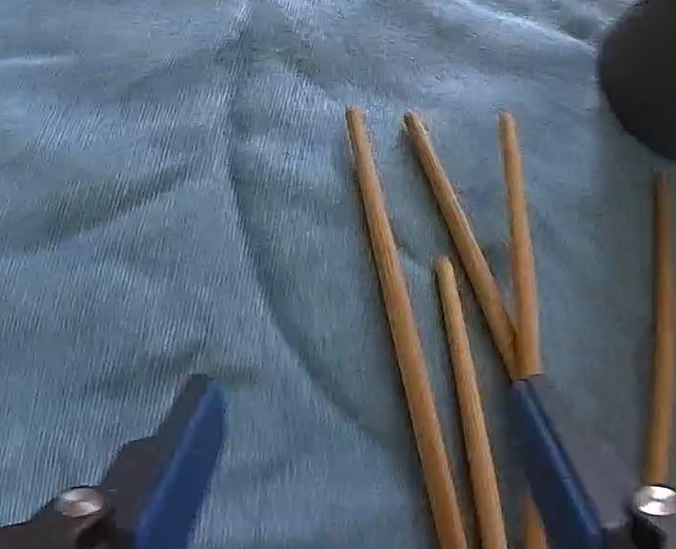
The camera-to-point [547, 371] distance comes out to 18.2 centimetres.
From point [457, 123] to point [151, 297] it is 11.9 centimetres.
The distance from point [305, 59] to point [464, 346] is 10.9 centimetres.
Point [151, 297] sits 16.0 centimetres from the camera.
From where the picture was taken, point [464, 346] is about 17.3 centimetres away.
